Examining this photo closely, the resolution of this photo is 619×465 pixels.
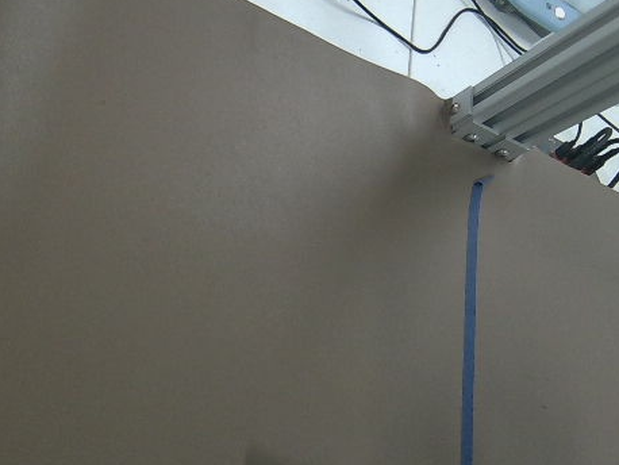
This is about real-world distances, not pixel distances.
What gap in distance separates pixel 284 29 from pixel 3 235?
0.752ft

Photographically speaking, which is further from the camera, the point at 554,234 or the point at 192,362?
the point at 554,234

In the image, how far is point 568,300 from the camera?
1.560 ft

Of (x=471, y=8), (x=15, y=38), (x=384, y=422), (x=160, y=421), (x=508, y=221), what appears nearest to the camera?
(x=160, y=421)

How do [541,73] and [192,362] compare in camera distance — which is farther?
[541,73]

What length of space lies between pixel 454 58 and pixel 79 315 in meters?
0.514

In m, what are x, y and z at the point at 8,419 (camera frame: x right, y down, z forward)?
(-0.134, 0.083, 0.272)

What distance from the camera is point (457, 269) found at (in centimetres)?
43.2

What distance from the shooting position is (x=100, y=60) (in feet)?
1.149

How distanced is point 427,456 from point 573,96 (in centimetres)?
26.5

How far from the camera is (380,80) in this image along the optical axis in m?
0.454

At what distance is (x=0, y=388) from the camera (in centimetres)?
27.5

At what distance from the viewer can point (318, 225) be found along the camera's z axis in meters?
0.388

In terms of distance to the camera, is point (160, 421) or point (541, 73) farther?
point (541, 73)

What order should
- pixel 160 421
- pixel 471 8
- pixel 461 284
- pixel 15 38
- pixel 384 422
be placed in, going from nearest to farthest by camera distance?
pixel 160 421 → pixel 15 38 → pixel 384 422 → pixel 461 284 → pixel 471 8

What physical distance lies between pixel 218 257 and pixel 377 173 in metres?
0.134

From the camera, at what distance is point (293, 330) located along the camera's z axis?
356mm

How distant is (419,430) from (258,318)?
4.71 inches

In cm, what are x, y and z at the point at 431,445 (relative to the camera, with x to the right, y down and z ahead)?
(7.3, 12.7, 37.6)

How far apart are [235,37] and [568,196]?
0.294 m

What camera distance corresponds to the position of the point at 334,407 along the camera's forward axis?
1.154 feet

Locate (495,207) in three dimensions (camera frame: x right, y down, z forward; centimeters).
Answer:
(13.6, -1.8, 47.0)

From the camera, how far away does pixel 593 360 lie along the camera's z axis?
0.469 m
